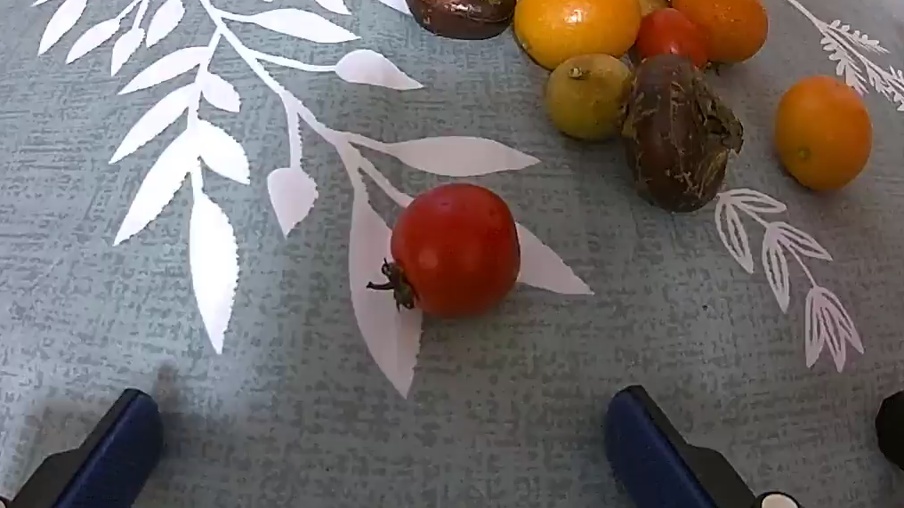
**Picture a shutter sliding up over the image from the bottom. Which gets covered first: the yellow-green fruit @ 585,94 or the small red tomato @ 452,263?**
The small red tomato

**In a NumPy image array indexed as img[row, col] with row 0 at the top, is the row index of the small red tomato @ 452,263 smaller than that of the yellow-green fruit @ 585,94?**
No

